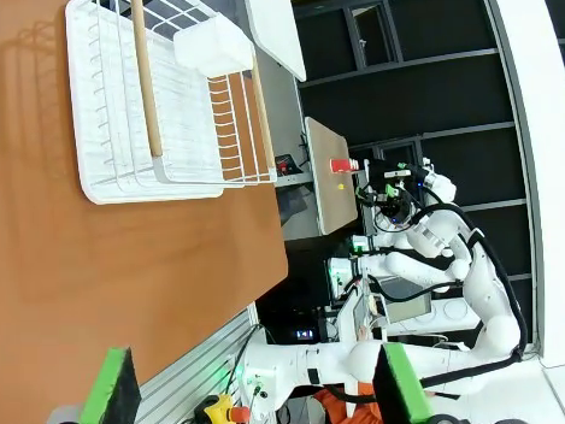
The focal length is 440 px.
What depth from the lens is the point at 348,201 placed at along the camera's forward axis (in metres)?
2.775

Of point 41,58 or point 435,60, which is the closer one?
point 41,58

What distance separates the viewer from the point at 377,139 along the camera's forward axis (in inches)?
191.90

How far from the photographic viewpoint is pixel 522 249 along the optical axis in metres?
4.291

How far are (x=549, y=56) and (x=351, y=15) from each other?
7.738ft

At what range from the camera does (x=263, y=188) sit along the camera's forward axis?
1191 mm

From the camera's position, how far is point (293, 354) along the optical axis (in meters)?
1.098

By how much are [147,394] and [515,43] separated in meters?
4.754

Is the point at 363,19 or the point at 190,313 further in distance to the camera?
the point at 363,19

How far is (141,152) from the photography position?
2.217 feet

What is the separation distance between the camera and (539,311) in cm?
409.9

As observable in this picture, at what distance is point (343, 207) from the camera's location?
259.8 cm

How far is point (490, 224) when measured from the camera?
4427 millimetres

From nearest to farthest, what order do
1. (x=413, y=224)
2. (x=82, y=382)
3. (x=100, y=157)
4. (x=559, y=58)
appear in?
(x=82, y=382)
(x=100, y=157)
(x=413, y=224)
(x=559, y=58)

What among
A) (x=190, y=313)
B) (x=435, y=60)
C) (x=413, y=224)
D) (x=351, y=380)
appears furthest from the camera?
(x=435, y=60)

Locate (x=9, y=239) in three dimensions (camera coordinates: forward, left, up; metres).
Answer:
(0.411, 0.297, -0.027)

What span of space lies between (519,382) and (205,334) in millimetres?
4157

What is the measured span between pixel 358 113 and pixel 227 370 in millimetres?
4333

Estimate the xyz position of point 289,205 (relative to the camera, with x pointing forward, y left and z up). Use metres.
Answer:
(2.662, -0.045, 0.041)

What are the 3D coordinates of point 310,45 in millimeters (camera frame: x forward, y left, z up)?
(5130, -361, 2056)

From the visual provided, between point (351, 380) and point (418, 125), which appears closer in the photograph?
point (351, 380)

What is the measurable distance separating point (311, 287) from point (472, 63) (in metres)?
3.644

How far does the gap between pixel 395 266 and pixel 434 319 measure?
2.673 meters
